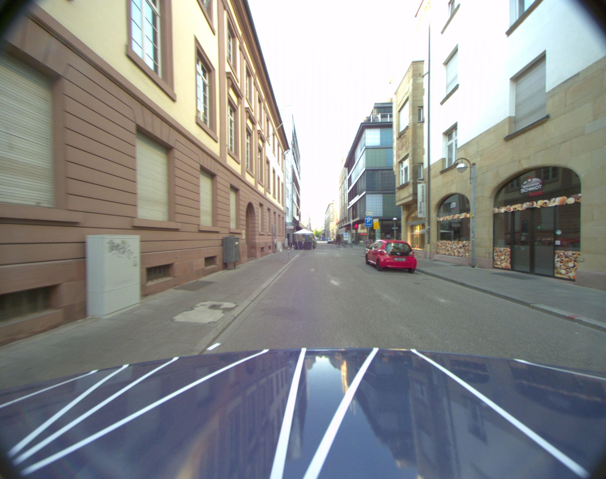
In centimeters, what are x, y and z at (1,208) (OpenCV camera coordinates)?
(-421, -47, 296)

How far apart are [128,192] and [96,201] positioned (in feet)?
2.60

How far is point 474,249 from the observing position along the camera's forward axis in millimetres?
9304

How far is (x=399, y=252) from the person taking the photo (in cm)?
1029

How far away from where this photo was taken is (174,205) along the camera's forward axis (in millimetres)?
6229

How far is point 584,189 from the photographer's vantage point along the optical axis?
5644 mm

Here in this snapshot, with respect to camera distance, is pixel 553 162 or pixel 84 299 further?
pixel 553 162

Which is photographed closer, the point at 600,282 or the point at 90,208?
the point at 90,208

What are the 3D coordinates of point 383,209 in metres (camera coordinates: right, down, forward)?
(10.91, -4.36, 29.17)

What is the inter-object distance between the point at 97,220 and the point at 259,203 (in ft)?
38.9

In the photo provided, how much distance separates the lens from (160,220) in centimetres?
600

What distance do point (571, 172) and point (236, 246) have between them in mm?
11312

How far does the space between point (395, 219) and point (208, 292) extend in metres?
23.3

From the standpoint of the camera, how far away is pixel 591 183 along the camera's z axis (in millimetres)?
5530

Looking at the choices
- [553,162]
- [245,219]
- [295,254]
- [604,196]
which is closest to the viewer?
[604,196]

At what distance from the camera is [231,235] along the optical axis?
10.3 m

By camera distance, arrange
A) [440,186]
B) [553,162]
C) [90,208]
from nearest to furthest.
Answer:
[90,208]
[553,162]
[440,186]

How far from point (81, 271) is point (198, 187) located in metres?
4.95

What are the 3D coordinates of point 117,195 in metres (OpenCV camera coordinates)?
(-3.88, -0.97, 4.41)

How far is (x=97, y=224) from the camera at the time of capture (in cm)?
403

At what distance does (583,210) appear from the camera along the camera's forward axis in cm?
568

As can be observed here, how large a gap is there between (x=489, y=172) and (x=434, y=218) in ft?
14.5
